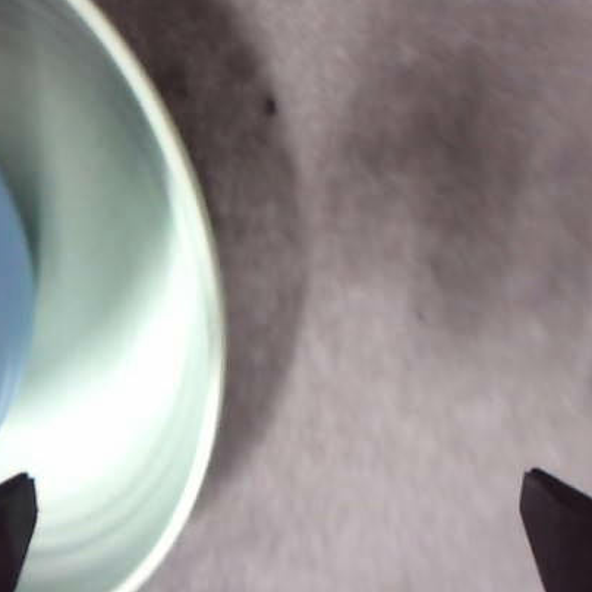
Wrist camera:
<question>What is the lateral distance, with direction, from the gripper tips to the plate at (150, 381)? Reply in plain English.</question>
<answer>For the plate at (150, 381): 3.7 cm left.</answer>
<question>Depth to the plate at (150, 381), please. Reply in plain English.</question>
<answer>About 18.7 cm.</answer>
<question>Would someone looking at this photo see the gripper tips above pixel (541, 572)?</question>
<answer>Yes.</answer>
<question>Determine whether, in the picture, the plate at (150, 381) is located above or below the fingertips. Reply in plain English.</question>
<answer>In the picture, the plate at (150, 381) is above the fingertips.</answer>
